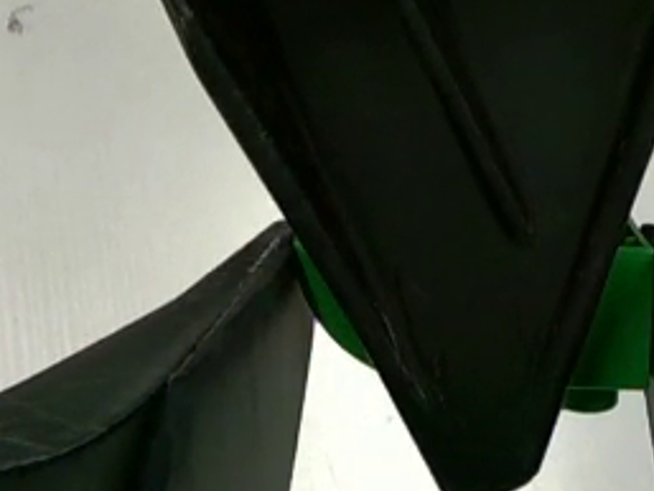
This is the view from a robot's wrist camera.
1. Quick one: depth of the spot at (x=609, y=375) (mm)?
134mm
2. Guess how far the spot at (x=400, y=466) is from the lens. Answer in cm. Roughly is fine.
42cm
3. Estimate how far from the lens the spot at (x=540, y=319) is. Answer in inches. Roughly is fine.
5in
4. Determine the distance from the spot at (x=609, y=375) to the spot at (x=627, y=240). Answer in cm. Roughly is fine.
2cm
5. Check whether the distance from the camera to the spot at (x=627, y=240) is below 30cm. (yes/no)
yes
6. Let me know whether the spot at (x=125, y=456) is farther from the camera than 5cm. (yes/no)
yes
